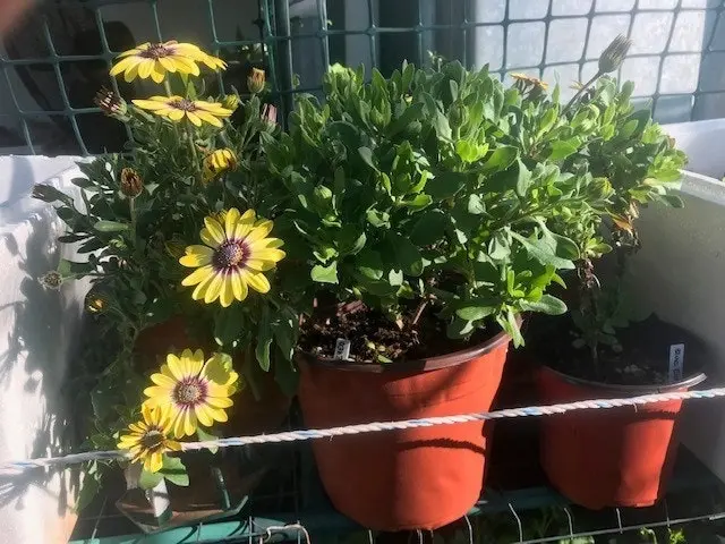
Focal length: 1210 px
Query: What's your best estimate of how long the pot rim @ column 412, row 363 is?
Result: roughly 14.6 cm
Query: Would the terracotta plastic pot @ column 410, row 453 go between two walls 8 cm apart? (yes/no)
Result: no
Query: How far from the camera would you say the small green plant @ column 431, row 198 is?
Result: roughly 79.9 cm
Query: Along its longest axis, how long is the yellow daisy flower @ column 163, row 60?
Result: roughly 7.5 cm
Query: Would a ruler show the small green plant @ column 431, row 198 as wider than 33 cm? (yes/no)
Result: no
